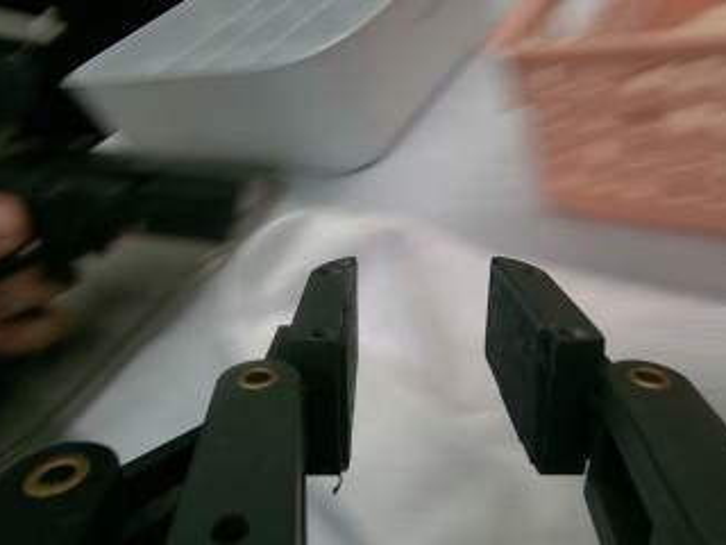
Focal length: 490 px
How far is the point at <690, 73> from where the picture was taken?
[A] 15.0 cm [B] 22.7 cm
[A] 15.0 cm
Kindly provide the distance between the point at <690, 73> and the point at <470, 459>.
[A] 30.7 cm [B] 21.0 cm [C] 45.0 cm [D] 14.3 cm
[D] 14.3 cm
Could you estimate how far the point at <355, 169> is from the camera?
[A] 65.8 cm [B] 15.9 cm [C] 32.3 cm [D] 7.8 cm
[C] 32.3 cm
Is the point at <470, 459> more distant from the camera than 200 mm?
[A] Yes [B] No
[B] No
